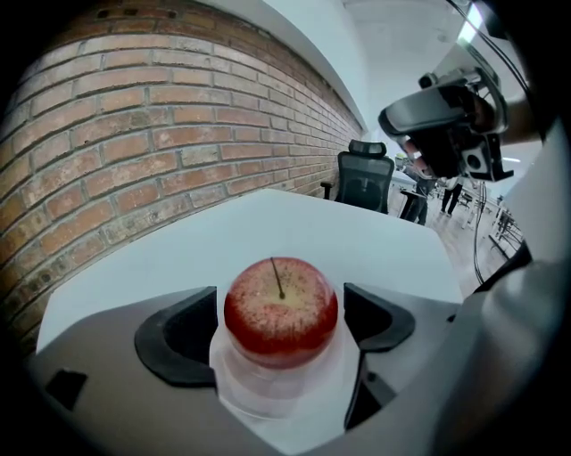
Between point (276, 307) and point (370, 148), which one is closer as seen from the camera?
point (276, 307)

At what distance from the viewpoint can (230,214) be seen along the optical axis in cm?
33.6

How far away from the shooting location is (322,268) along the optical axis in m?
0.181

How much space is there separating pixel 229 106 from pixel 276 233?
0.410 meters

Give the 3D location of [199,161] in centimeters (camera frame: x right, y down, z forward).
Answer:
(-23.5, -17.6, 30.6)

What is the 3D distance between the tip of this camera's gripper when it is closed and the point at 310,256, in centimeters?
9.8

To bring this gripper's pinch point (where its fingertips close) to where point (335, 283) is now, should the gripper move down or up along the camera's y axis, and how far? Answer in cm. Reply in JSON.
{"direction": "down", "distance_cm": 2.0}

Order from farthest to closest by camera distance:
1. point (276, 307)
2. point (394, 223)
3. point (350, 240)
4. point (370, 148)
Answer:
point (370, 148), point (394, 223), point (350, 240), point (276, 307)

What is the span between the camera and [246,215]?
1.069ft

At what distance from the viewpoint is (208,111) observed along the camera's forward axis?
0.268 metres

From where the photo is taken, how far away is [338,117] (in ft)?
3.278

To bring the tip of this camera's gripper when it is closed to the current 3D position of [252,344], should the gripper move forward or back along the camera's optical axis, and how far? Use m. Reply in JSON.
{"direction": "back", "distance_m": 0.055}

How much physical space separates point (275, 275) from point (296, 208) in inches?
11.48

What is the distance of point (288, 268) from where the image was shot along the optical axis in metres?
0.083

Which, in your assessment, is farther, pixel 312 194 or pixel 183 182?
pixel 312 194

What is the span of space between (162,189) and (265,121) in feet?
1.370

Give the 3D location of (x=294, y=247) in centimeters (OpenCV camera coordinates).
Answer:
(1.4, 3.5, 22.3)

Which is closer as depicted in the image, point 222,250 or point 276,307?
point 276,307

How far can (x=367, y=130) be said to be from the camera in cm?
203.3

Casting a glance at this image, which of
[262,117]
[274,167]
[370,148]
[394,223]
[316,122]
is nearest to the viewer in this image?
[394,223]

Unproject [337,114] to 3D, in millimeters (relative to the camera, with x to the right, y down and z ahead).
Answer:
(464, -1020, 968)

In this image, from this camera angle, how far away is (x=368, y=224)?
273 mm

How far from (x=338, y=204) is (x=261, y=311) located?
37.0 cm

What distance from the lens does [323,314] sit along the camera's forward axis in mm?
63

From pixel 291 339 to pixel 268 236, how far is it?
0.204 meters

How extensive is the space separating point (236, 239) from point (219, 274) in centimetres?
8.5

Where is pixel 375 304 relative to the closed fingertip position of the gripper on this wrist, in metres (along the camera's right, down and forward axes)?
(0.035, -0.016, -0.057)
